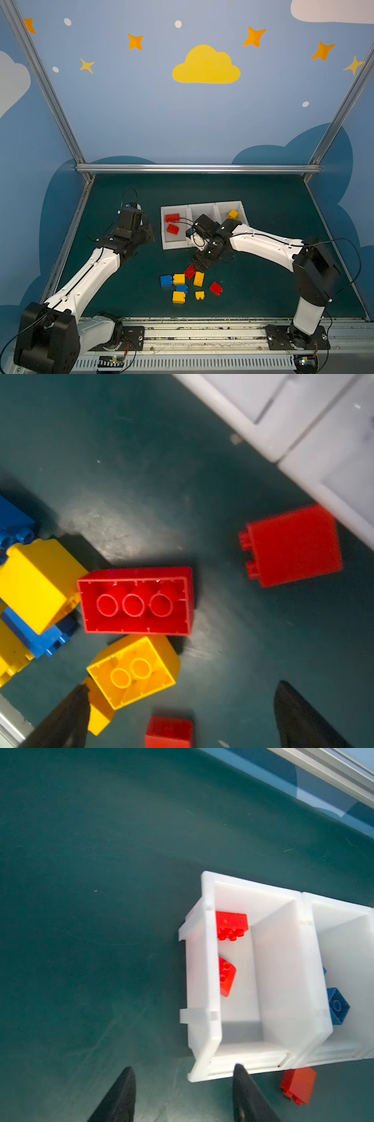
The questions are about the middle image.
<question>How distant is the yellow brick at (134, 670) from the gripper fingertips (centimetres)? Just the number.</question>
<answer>5.4</answer>
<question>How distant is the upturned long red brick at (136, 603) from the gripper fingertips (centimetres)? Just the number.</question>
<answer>5.5</answer>
